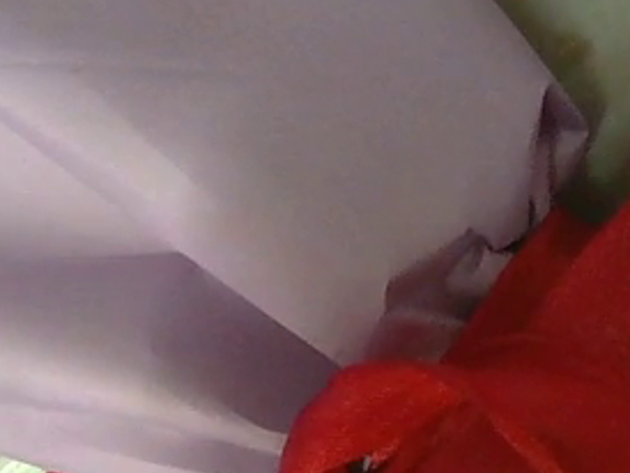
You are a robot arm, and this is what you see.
Operator: Give me the range from the camera to the spot at (336, 1). (Unit: meters) Use a full sentence.
Robot: The distance between the lens and the spot at (336, 1) is 0.092 metres.
Operator: What's the depth to the spot at (387, 109)? (Unit: meters) Use a full sentence.
Robot: Relative to the camera, the spot at (387, 109) sits at a depth of 0.089 metres.
Operator: Quick sanity check: the spot at (203, 260) more than 0.05 metres out from the camera? True or false?
Robot: true
Operator: Tell me the distance from the camera to the spot at (295, 315). (Unit: meters) Use a full sentence.
Robot: Judging by eye, the spot at (295, 315) is 0.092 metres from the camera.
Operator: depth from camera for the spot at (506, 396)
(Unit: meters) Use a full sentence.
Robot: The z-distance from the camera to the spot at (506, 396) is 0.079 metres.
Operator: Estimate depth: the spot at (463, 311). (Unit: meters) Use a full sentence.
Robot: Judging by eye, the spot at (463, 311) is 0.096 metres from the camera.
Operator: How far do you reckon the spot at (203, 260) is from the spot at (506, 396)? (Unit: meters) Use a full sentence.
Robot: The Euclidean distance from the spot at (203, 260) to the spot at (506, 396) measures 0.033 metres.
